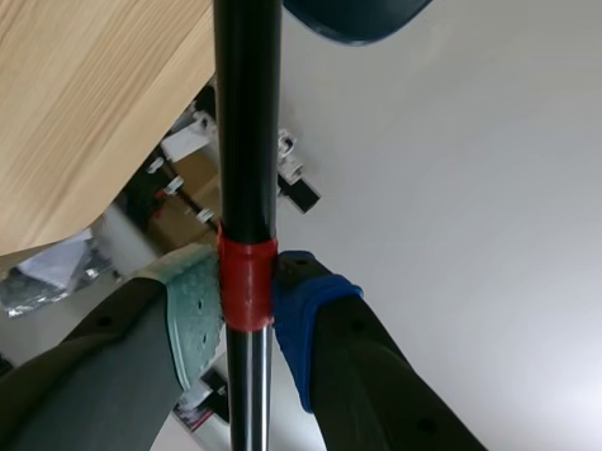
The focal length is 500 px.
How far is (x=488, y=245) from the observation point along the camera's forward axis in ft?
5.05

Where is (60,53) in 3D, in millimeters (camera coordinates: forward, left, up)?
(269, 130, 93)

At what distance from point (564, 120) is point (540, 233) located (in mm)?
344

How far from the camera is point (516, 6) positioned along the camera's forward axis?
111.7 cm

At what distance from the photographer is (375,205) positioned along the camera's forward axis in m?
1.77

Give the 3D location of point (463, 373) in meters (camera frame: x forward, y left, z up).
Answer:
(1.983, -0.657, -0.599)

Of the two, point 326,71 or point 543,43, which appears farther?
point 326,71

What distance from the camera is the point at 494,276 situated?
1589 millimetres

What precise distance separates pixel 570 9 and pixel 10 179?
1129 millimetres

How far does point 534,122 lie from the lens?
4.045ft

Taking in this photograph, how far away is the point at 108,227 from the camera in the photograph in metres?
2.12

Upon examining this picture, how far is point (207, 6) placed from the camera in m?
0.34

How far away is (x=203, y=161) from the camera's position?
2233 millimetres

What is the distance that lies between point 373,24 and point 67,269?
1.77m

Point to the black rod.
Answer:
[245, 103]

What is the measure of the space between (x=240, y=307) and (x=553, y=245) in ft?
4.78

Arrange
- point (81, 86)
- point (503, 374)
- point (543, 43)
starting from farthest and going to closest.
point (503, 374) → point (543, 43) → point (81, 86)

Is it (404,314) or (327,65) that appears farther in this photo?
(404,314)
